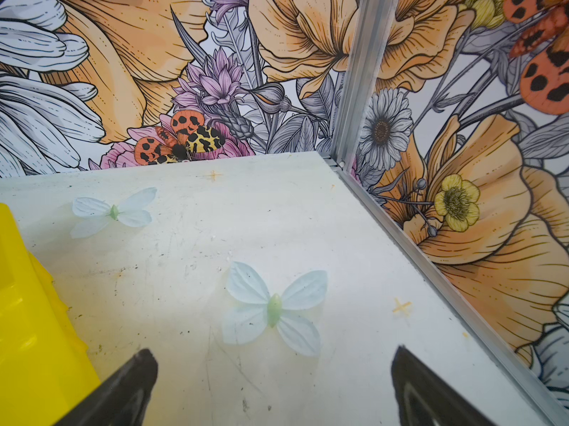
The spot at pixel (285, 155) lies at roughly 18.0 inches from the camera.
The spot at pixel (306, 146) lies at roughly 19.9 inches from the camera.
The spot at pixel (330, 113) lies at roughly 18.9 inches from the camera.
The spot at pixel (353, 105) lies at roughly 17.8 inches from the camera.
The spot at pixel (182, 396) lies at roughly 6.5 inches from the camera.
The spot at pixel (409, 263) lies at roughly 11.1 inches from the camera.
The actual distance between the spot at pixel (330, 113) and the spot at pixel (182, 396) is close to 18.5 inches.
